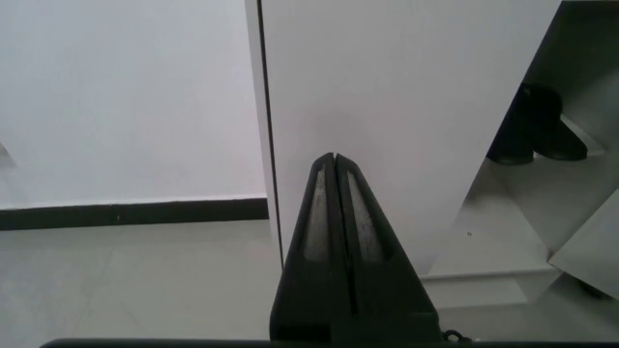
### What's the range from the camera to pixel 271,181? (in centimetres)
30.3 centimetres.

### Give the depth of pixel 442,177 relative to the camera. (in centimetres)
33.2 centimetres.

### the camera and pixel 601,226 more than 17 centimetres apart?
Yes.

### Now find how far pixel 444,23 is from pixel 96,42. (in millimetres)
461 millimetres.

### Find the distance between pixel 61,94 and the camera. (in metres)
0.494 metres.

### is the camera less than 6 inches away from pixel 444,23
No.

